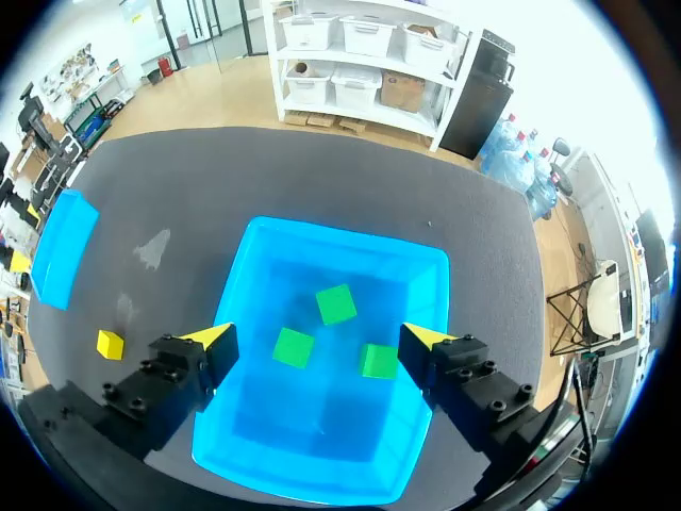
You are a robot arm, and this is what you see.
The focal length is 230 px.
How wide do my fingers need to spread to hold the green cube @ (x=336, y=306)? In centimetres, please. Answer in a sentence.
For the green cube @ (x=336, y=306), the width is 2.9 cm.
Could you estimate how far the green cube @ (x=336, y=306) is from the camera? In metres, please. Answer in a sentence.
Looking through the camera, the green cube @ (x=336, y=306) is about 0.186 m away.
